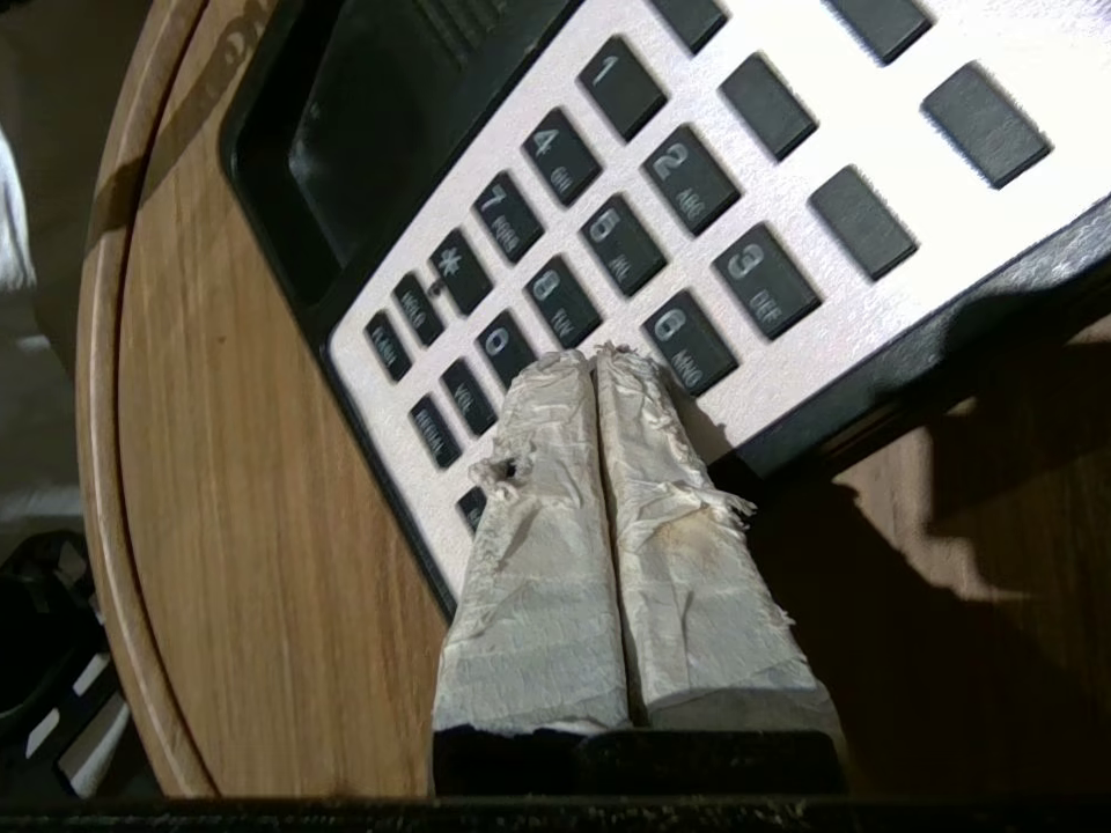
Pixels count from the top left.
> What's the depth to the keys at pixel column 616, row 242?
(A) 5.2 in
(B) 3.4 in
A
